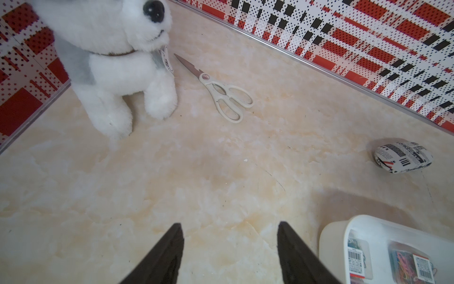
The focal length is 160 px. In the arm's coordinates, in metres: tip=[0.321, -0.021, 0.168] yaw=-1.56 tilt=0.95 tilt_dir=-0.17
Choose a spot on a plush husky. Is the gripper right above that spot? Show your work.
Plush husky: pixel (111, 36)
Where the gripper would land: (203, 227)
Offset right in the image ≈ -0.107 m
Offset up in the image ≈ 0.145 m
Image right, in the arm's axes = (cos(yaw), sin(yaw)) = (cos(-1.56), sin(-1.56)) = (0.011, -1.000)
Image up, in the arm's axes = (-sin(yaw), cos(yaw)) = (1.000, 0.011)
Move = offset right · image right + offset up · image up = -0.107 · (0.011, -1.000) + 0.145 · (1.000, 0.011) = (0.144, 0.109) m
Goal = tip + move = (0.321, -0.021) + (0.144, 0.109) = (0.465, 0.088) m
Length of the move = √(0.144² + 0.109²) = 0.181 m
Lined up (within 0.02 m)? 0.181 ≥ 0.02, so no
